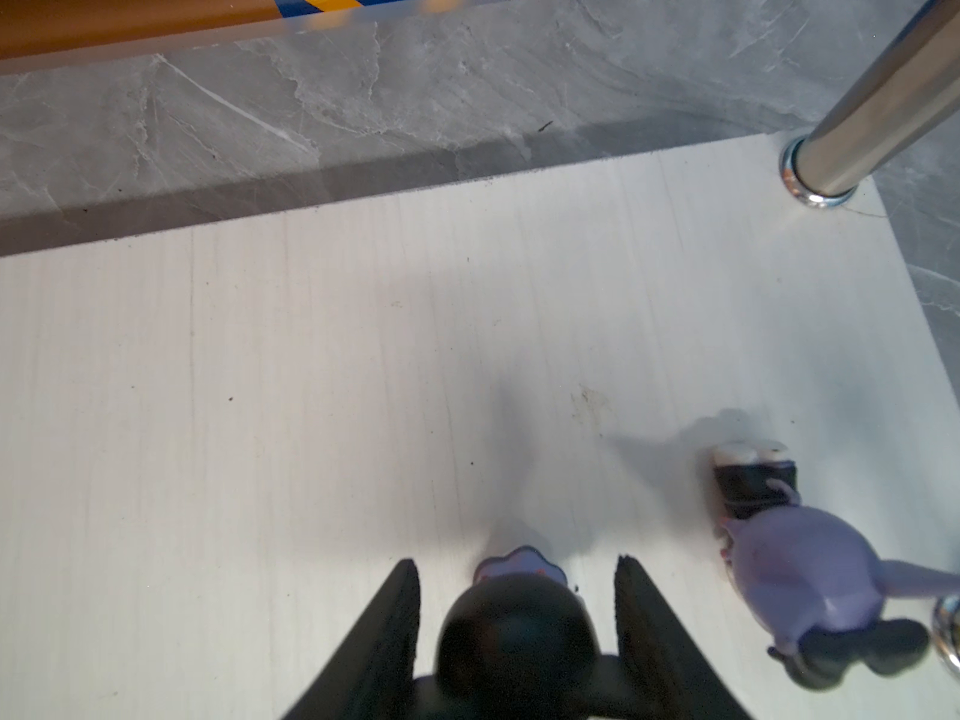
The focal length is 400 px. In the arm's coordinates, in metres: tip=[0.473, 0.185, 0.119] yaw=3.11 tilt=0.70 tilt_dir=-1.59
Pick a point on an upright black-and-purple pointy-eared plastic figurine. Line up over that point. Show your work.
Upright black-and-purple pointy-eared plastic figurine: at (516, 637)
Going straight down, the gripper lands at: (520, 582)
Gap right in the picture ≈ 0.000 m
Gap up in the picture ≈ -0.005 m
Picture right, in the arm's axes = (cos(yaw), sin(yaw)) = (cos(3.11), sin(3.11)) = (-1.000, 0.032)
Picture up, in the arm's axes = (-sin(yaw), cos(yaw)) = (-0.032, -1.000)
Move = gap right × picture right + gap up × picture up = 0.000 × (-1.000, 0.032) + (-0.005) × (-0.032, -1.000) = (0.000, 0.005) m
Target = tip + move = (0.473, 0.185) + (0.000, 0.005) = (0.473, 0.190) m
Distance to move = √(0.000² + 0.005²) = 0.005 m
Lined up before moving (within 0.02 m)? 0.005 < 0.02, so yes
